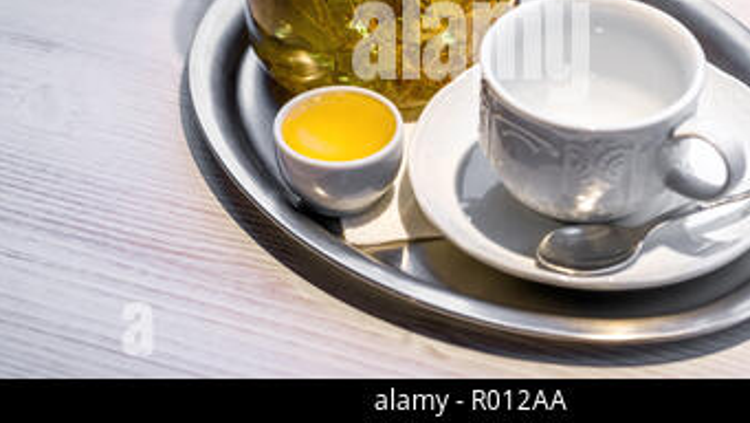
Let me know the depth of the small glass bowl of honey. Measure in m. Use a full sentence.
Along the camera's viewing axis, the small glass bowl of honey is 0.714 m out.
i need the depth for the white saucer
Measure in m. Use a full sentence.
From the lens, the white saucer is about 0.695 m away.
Estimate the distance between the camera and the point at (232, 80). Measure in m. Use a full sentence.
The point at (232, 80) has a depth from the camera of 0.779 m.
